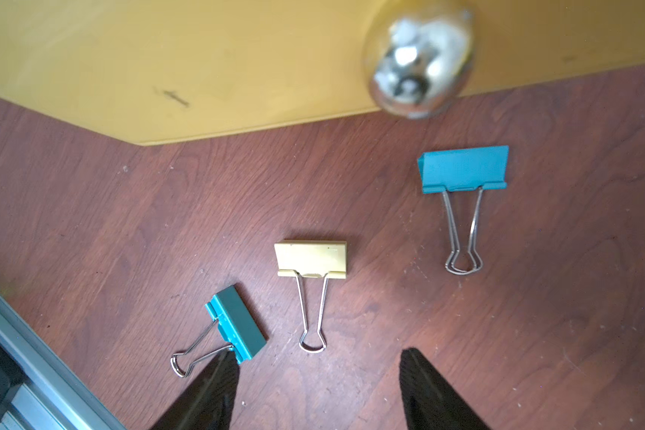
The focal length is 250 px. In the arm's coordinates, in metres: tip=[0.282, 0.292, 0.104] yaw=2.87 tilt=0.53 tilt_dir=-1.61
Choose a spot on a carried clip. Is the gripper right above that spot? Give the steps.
Carried clip: pixel (240, 332)
Where the gripper would land: (339, 300)
Offset right in the image: about -0.071 m
Offset up in the image: about -0.021 m
Image right, in the arm's axes = (cos(yaw), sin(yaw)) = (cos(2.87), sin(2.87)) = (-0.963, 0.268)
Image up, in the arm's axes = (-sin(yaw), cos(yaw)) = (-0.268, -0.963)
Move = offset right * image right + offset up * image up = -0.071 * (-0.963, 0.268) + (-0.021) * (-0.268, -0.963) = (0.074, 0.001) m
New position = tip + move = (0.282, 0.292) + (0.074, 0.001) = (0.356, 0.293) m
Distance to move = sqrt(0.074^2 + 0.001^2) = 0.074 m
Lined up (within 0.02 m)? 0.074 >= 0.02, so no
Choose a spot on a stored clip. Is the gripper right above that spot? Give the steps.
Stored clip: pixel (468, 169)
Where the gripper would land: (339, 300)
Offset right in the image: about 0.086 m
Offset up in the image: about 0.087 m
Image right, in the arm's axes = (cos(yaw), sin(yaw)) = (cos(2.87), sin(2.87)) = (-0.963, 0.268)
Image up, in the arm's axes = (-sin(yaw), cos(yaw)) = (-0.268, -0.963)
Move = offset right * image right + offset up * image up = 0.086 * (-0.963, 0.268) + 0.087 * (-0.268, -0.963) = (-0.106, -0.061) m
New position = tip + move = (0.282, 0.292) + (-0.106, -0.061) = (0.176, 0.231) m
Distance to move = sqrt((-0.106)^2 + (-0.061)^2) = 0.122 m
Lined up (within 0.02 m)? 0.122 >= 0.02, so no
